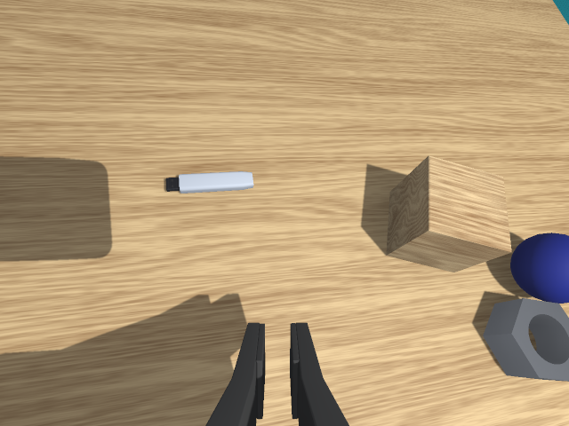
### In the actual world, the plug at (210, 182) is how far from point (388, 367), in inches? Reply in plain English.
The distance is about 5.4 in.

### Tell me the distance between the camera and the block at (448, 216). (Unit: inches) Reply in plain English.
It's 6.3 in away.

### Depth estimate for the plug at (210, 182), please. (Unit: inches) Reply in plain English.
Around 7.3 in.

### How far from the camera would you say point (131, 98) is, in inches? Reply in plain English.
Around 8.0 in.

